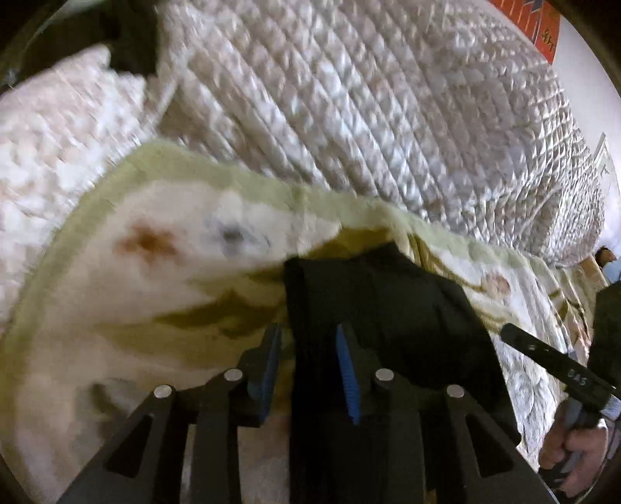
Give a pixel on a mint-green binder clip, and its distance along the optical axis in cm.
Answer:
The camera can't see the mint-green binder clip from here.
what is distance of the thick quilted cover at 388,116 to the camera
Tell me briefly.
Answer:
29.0 centimeters from the camera.
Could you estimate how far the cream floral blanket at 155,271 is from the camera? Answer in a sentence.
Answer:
The depth is 16.0 centimeters.
